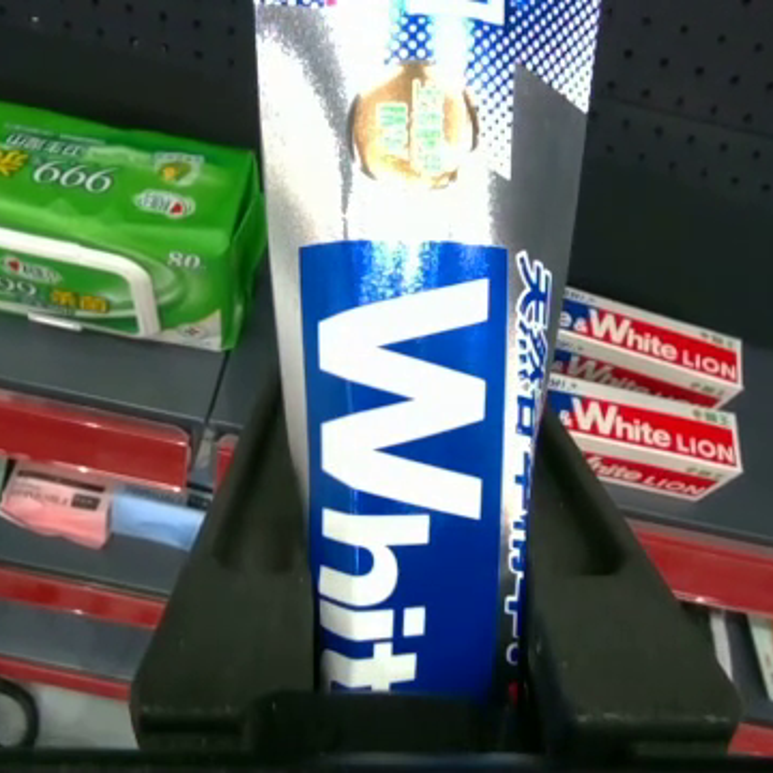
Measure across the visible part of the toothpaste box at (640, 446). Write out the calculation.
Actual size ≈ 5.0 cm
Endpoints: (632, 485), (652, 397)
Size in pixels = √((652 - 632)² + (485 - 397)²) = 90 px
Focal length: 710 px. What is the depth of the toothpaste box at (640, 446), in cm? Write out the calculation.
Depth = focal length · actual size / size in pixels = 710 · 5.0 / 90 = 39.4 cm
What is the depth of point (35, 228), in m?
0.321
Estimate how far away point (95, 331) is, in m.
0.403
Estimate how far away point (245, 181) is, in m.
0.338
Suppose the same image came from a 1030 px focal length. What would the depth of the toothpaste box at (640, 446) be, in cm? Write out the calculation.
Depth = focal length · actual size / size in pixels = 1030 · 5.0 / 90 = 57.2 cm
